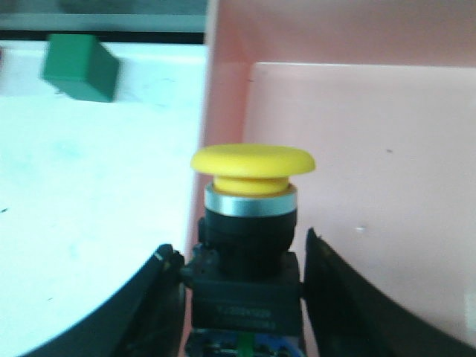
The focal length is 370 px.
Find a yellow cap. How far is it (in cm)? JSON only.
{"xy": [245, 169], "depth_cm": 9.1}
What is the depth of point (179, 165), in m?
0.346
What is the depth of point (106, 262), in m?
0.336
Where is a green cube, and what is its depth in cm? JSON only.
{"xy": [82, 68], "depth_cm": 33.3}
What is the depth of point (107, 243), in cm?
34.0
